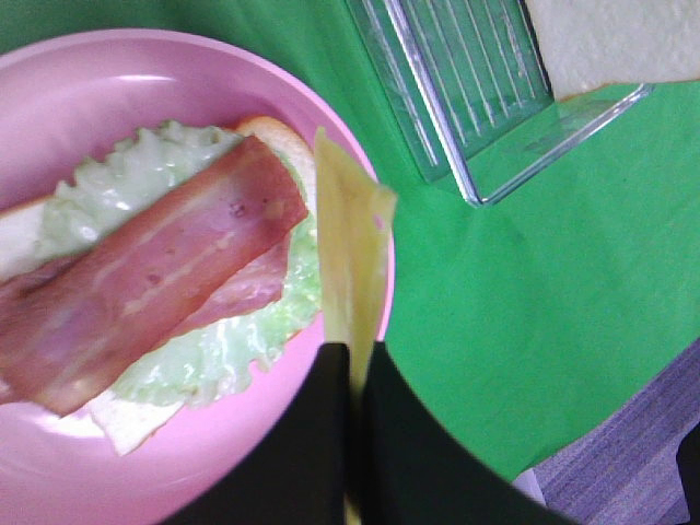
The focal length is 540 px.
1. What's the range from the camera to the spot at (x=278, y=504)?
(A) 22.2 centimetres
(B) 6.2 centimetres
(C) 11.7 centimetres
(B)
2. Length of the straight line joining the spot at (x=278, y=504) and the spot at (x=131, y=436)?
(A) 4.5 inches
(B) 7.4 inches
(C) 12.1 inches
(B)
